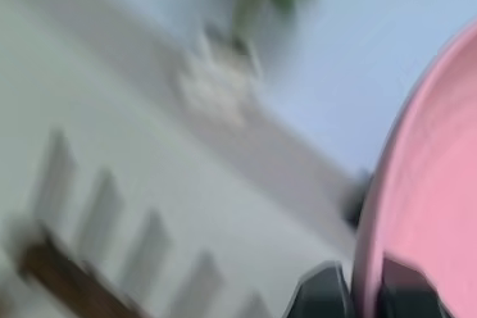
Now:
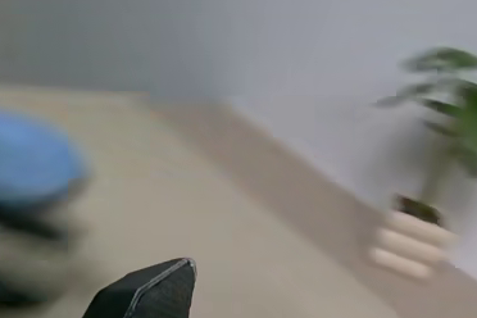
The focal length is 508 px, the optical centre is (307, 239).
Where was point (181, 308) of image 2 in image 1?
on the gripper
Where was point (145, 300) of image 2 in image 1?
on the gripper
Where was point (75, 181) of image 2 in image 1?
out of view
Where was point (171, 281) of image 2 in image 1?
on the gripper
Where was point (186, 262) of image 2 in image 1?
on the gripper
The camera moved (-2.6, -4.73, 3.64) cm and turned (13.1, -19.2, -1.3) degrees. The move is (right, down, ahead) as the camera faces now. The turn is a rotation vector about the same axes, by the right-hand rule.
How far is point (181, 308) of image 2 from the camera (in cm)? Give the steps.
Same point in image 1: it moves with the camera, so can't triangulate
Depth by eye ≈ 9.5 cm
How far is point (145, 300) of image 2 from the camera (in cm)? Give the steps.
Same point in image 1: it moves with the camera, so can't triangulate
Depth by eye ≈ 7.6 cm
